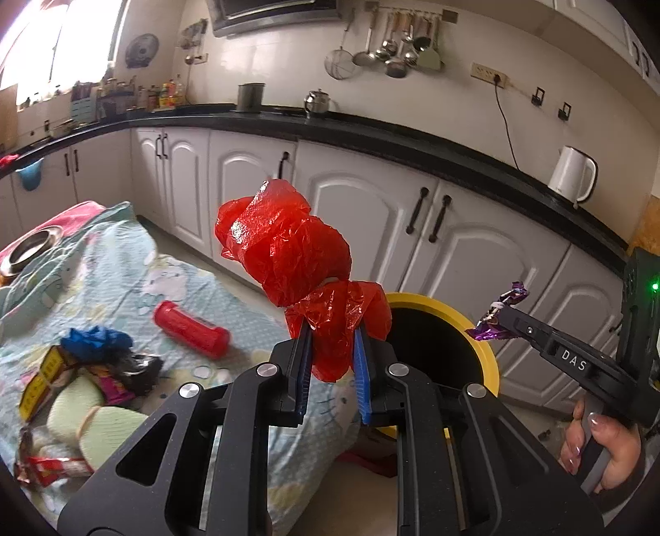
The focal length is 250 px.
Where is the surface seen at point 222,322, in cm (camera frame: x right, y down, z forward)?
(-12.2, 6.8, 26.8)

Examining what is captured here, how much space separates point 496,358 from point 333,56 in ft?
4.560

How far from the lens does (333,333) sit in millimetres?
105

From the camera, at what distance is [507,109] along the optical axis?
2.334 feet

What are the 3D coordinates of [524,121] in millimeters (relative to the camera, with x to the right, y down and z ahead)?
(811, -586, 696)

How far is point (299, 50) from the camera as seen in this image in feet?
3.168

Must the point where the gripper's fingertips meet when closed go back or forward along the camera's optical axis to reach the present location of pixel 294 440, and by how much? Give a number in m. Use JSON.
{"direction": "forward", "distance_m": 0.042}

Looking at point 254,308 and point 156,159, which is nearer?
point 254,308

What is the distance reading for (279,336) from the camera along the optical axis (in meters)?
0.272

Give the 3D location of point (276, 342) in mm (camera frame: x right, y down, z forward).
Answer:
(-58, 87, 265)

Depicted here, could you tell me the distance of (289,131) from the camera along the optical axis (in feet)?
2.063

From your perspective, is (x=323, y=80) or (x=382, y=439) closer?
(x=382, y=439)

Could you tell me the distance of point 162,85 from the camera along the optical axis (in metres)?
1.281

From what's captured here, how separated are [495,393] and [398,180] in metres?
0.498

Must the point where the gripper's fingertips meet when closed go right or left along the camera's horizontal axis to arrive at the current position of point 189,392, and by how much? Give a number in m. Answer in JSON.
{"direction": "left", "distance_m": 0.043}

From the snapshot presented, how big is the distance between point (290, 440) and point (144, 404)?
5.50 inches

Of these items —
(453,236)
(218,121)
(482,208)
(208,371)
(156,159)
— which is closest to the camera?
(208,371)

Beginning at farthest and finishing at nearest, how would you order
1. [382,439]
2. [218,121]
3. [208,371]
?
[218,121], [382,439], [208,371]

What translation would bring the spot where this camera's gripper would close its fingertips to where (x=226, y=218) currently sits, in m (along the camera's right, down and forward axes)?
(-0.057, -0.059, 0.002)

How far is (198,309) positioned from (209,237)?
85.7cm

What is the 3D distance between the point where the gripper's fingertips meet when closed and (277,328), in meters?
0.170

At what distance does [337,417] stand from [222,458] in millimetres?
194

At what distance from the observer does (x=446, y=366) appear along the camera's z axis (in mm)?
422

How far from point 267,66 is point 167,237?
114.3 centimetres

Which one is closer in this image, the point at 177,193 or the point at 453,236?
the point at 453,236

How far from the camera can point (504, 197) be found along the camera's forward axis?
0.456 meters

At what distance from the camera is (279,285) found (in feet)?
0.379
